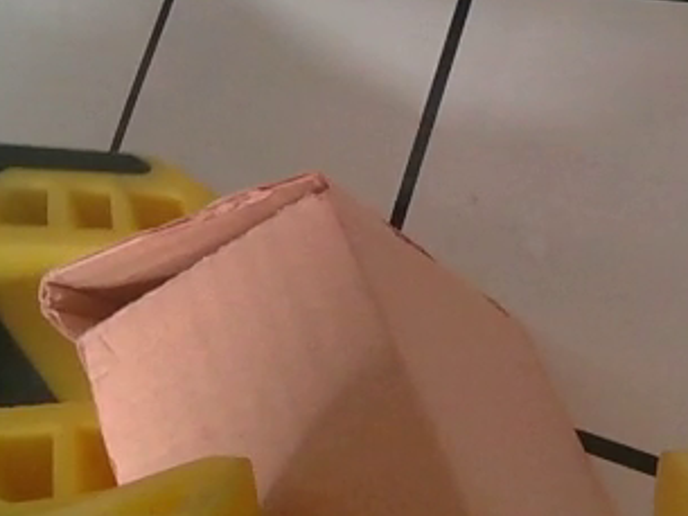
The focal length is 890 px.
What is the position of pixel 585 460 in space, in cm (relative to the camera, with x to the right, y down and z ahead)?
(4.8, 4.0, 17.8)

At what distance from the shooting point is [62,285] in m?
0.128

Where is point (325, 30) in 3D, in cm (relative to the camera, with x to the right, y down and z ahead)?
(-0.5, -6.2, 23.8)

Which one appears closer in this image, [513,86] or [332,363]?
[332,363]

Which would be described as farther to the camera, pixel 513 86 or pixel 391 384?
pixel 513 86

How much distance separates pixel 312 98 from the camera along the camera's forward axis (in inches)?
9.29

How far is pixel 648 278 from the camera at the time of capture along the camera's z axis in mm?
182

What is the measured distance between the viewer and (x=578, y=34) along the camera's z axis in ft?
0.655

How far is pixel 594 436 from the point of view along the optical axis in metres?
0.183

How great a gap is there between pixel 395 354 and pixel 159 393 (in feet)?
0.093

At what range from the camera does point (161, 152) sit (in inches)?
10.23

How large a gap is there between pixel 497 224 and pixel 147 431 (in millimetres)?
115

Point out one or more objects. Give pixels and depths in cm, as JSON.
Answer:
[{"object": "box", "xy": [371, 481], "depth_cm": 9.4}]

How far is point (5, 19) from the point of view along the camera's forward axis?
0.309m

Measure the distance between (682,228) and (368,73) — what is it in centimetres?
9.0

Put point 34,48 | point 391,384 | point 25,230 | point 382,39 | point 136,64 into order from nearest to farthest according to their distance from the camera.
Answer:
point 391,384 < point 25,230 < point 382,39 < point 136,64 < point 34,48

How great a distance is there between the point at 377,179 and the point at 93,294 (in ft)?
0.349

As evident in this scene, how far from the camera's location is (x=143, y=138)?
265 mm
